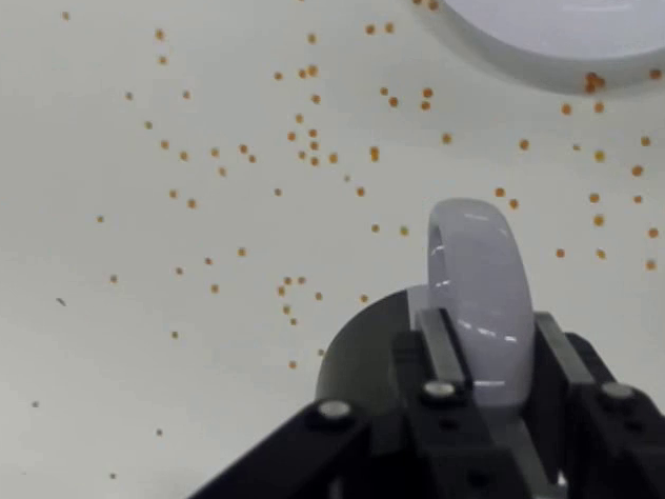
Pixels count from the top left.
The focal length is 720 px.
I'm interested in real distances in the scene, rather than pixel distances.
The distance from pixel x=592, y=340 to pixel x=543, y=242 is 5.4 cm.
In the comparison between pixel x=495, y=396 and pixel x=432, y=1, the closer to the camera is pixel x=495, y=396.
From where the picture was taken, pixel x=148, y=174 is about 42.6 cm away.
Relative to the camera, pixel x=592, y=340 sits at a depth of 35.0 cm.
Along the camera's viewing axis, pixel x=543, y=242 is 35.1 cm out.
